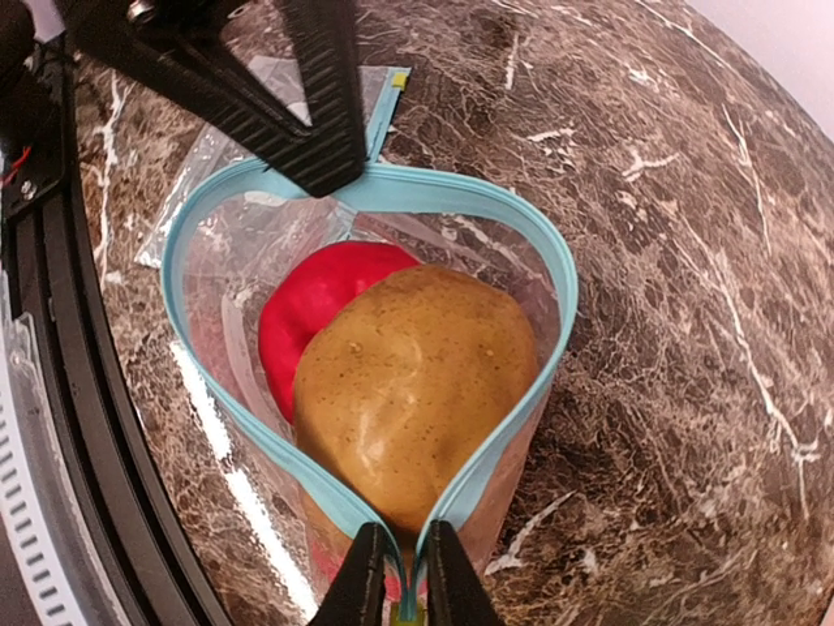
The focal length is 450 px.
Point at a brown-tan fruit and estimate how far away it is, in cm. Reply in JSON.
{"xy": [409, 378], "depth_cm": 10.0}
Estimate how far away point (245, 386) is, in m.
0.21
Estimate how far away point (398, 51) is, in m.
0.32
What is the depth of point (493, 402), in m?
0.10
